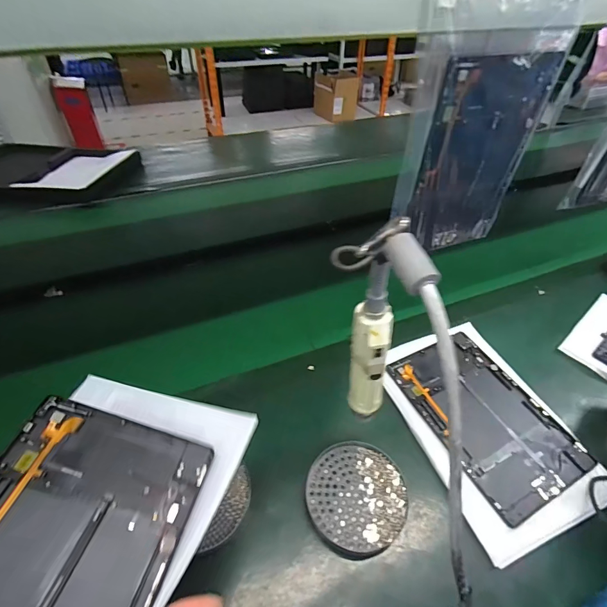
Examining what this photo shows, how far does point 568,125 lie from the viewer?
1.39 meters

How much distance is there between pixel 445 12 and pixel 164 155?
101.3cm

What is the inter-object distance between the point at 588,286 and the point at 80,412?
2.801ft

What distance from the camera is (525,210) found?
123.5 centimetres

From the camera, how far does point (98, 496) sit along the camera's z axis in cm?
28.4

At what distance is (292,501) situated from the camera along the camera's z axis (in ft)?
1.43

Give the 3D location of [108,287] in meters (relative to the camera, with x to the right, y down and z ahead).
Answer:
(-0.448, -0.036, 0.834)

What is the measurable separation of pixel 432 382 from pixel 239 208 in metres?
1.30

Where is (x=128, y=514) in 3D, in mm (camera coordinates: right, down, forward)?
(-135, 162, 279)

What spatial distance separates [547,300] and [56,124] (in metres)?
2.46

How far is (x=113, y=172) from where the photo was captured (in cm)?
101.6

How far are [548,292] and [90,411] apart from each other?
0.76 metres

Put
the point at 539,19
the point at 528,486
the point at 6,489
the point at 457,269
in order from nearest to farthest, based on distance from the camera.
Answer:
the point at 6,489 → the point at 539,19 → the point at 528,486 → the point at 457,269

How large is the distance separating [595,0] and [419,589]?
62.6 cm

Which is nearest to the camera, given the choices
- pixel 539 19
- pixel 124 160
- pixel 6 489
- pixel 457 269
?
pixel 6 489

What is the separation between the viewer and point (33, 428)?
1.000 feet

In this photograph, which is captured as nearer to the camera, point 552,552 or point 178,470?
point 178,470

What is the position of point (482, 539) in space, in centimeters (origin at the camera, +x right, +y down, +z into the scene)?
(19.5, 25.6, 39.5)

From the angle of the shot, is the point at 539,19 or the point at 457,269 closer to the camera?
the point at 539,19

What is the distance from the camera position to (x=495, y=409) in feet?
1.67

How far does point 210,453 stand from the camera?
0.32m

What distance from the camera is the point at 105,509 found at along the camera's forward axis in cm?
28.0

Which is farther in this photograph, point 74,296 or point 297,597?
point 74,296
